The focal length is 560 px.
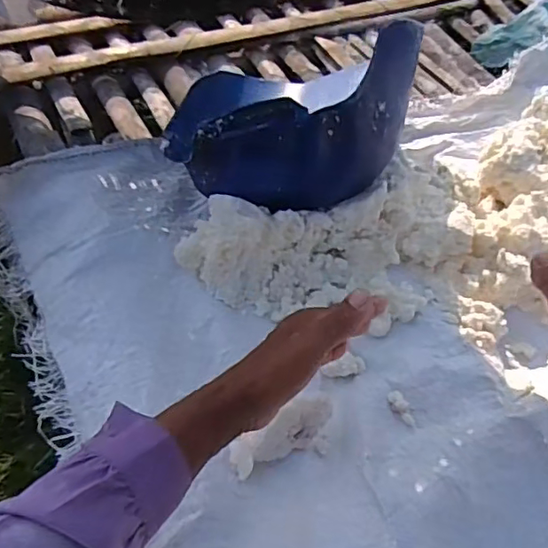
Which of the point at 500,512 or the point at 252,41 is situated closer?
the point at 500,512

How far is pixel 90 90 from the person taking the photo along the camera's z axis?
2.901 ft

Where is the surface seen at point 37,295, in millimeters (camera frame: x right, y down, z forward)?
(-273, 25, 646)

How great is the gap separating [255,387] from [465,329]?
13.49 inches

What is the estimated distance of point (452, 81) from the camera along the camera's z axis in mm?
968

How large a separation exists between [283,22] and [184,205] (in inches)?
18.83

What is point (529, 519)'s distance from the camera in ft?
1.65

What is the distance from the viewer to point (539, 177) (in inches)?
27.82

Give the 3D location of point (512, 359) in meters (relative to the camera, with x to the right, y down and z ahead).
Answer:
(0.271, 0.097, 0.633)

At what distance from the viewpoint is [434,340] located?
0.63 meters

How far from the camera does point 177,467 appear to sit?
36.3 centimetres

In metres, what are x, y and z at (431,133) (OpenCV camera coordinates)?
(0.239, -0.213, 0.847)

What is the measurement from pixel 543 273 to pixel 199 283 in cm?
36.1

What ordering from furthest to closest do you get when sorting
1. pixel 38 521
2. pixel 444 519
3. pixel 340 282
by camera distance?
1. pixel 340 282
2. pixel 444 519
3. pixel 38 521

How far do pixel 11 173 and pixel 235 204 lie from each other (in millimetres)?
293

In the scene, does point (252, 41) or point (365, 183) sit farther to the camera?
point (252, 41)

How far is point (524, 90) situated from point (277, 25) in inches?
17.36

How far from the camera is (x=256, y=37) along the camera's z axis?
99.8 cm

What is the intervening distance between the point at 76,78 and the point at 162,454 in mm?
740

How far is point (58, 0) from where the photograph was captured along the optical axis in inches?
31.72

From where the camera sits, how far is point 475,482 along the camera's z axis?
0.50m

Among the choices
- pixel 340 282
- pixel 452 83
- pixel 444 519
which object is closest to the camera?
pixel 444 519
